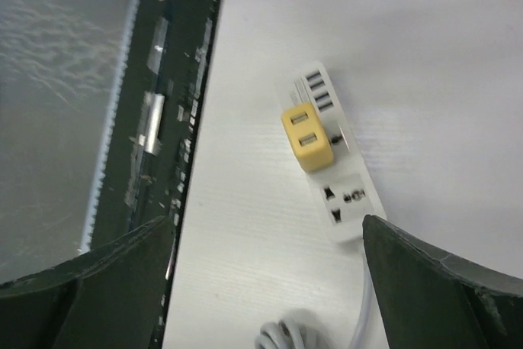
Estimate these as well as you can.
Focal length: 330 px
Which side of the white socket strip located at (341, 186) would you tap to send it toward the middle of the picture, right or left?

right

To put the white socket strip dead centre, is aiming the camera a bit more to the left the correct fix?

no

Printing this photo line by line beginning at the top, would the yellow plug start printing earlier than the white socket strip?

yes

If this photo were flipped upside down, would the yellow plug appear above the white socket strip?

no

